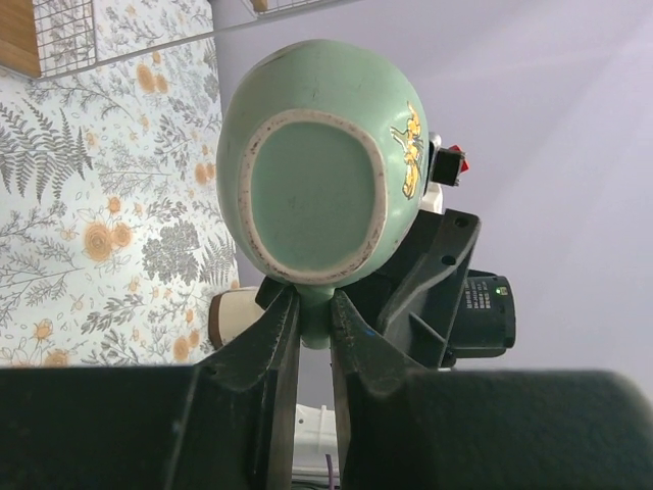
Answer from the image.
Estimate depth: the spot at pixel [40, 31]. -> The estimated depth of the spot at pixel [40, 31] from the camera is 0.411 m.
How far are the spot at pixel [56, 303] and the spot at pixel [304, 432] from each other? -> In the real scene, the spot at pixel [56, 303] and the spot at pixel [304, 432] are separated by 0.343 m, point to point.
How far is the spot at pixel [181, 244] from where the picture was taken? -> The camera is separated from the spot at pixel [181, 244] by 0.634 m.
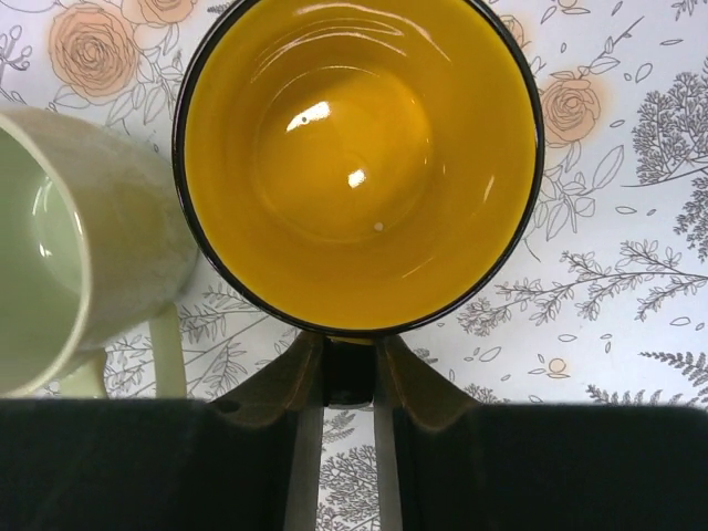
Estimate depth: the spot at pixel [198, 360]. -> The estimated depth of the spot at pixel [198, 360] from the camera is 0.209 m.
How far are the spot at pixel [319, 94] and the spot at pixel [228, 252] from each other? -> In the real scene, the spot at pixel [319, 94] and the spot at pixel [228, 252] are separated by 0.067 m, point to point.
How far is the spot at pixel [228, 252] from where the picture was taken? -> The camera is separated from the spot at pixel [228, 252] by 0.114 m.
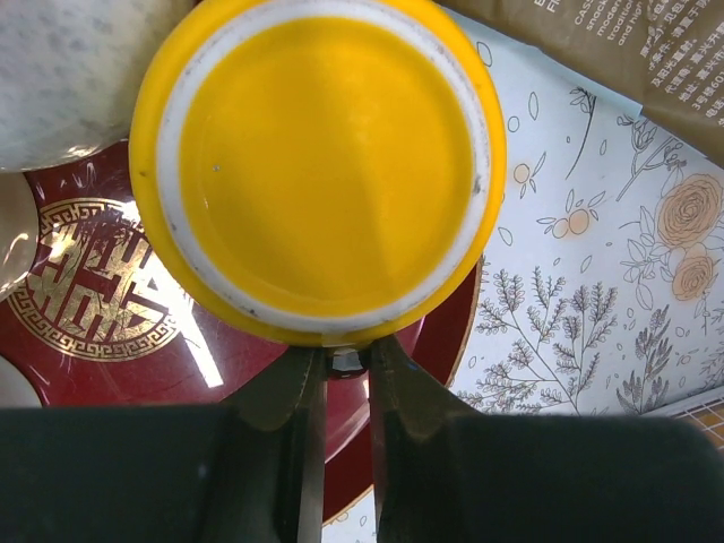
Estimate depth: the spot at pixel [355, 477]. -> The estimated depth of the spot at pixel [355, 477] from the camera is 0.218 m.
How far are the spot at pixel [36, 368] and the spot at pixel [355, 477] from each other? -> In the real scene, the spot at pixel [36, 368] and the spot at pixel [355, 477] are separated by 0.151 m, point to point.
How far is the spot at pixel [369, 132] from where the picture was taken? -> The camera is separated from the spot at pixel [369, 132] by 0.092 m.
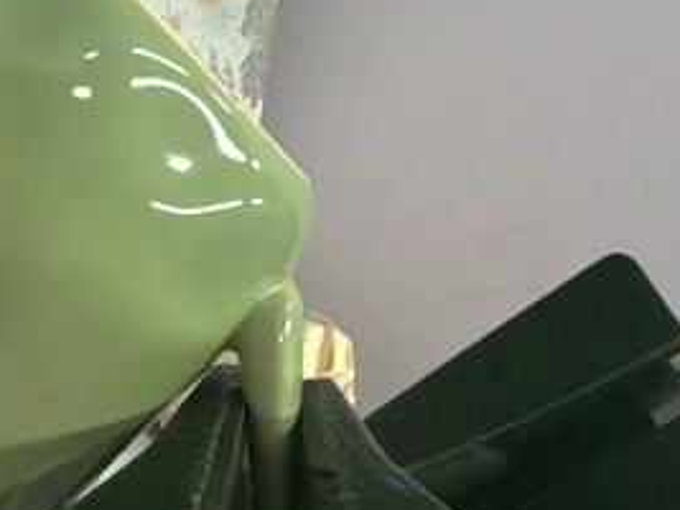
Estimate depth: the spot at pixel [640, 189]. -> The estimated depth of the spot at pixel [640, 189] from the camera is 0.729 m.
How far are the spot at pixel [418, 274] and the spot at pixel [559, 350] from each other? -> In the real scene, the spot at pixel [418, 274] and the spot at pixel [559, 350] are separated by 0.610 m, point to point.
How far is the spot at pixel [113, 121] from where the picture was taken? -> The camera is separated from the spot at pixel [113, 121] by 0.112 m.
